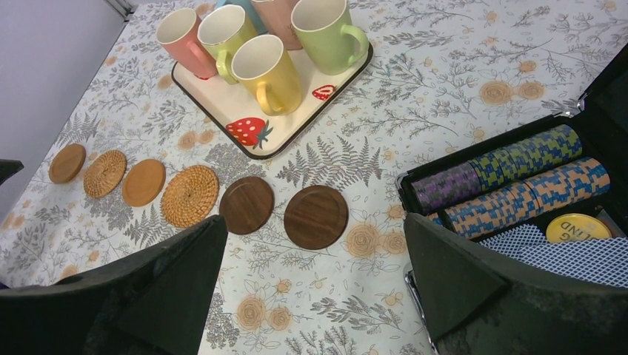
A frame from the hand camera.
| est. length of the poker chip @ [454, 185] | 6.7 centimeters. |
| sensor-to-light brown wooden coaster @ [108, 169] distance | 60.7 centimeters. |
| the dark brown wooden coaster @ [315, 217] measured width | 8.7 centimeters. |
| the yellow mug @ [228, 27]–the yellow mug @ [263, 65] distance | 9.9 centimeters. |
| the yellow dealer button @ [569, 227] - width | 2.6 centimeters. |
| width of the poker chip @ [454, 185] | 3.7 centimeters. |
